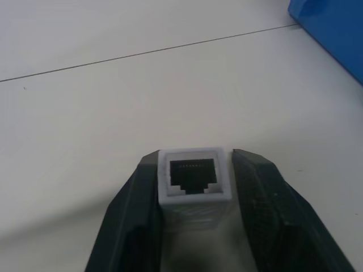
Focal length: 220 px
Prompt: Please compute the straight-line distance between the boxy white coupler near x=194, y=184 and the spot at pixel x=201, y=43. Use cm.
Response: ~12.1 centimeters

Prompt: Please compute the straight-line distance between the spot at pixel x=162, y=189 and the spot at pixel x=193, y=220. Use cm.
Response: ~2.4 centimeters

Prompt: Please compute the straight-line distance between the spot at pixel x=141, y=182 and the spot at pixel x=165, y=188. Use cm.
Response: ~0.8 centimeters

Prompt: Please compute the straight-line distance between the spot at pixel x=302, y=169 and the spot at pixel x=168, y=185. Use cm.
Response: ~6.6 centimeters

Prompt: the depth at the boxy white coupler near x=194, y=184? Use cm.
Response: 7.3 centimeters, roughly.

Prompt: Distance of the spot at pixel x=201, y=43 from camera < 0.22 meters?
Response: Yes.

